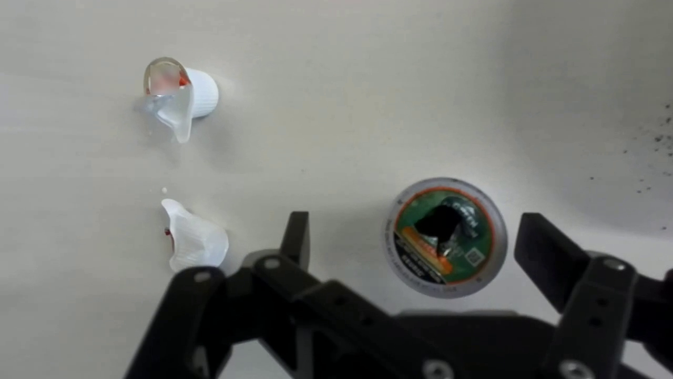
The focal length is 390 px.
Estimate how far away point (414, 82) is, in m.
0.196
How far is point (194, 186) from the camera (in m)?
0.248
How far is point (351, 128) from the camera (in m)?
0.209
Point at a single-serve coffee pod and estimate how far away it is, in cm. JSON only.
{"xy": [181, 88], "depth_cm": 20.3}
